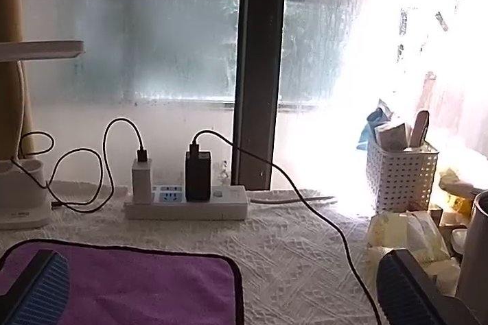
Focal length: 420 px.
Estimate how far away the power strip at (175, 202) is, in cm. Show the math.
Real size ≈ 19.1 cm
Endpoints: (123, 202), (248, 202)
Size in pixels = 248 − 123 = 125 px
Depth = focal length × real size ÷ size in pixels = 420 × 19.1 ÷ 125 = 64.2 cm
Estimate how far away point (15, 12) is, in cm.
60.0
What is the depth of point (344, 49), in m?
0.79
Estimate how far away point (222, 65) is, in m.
0.82
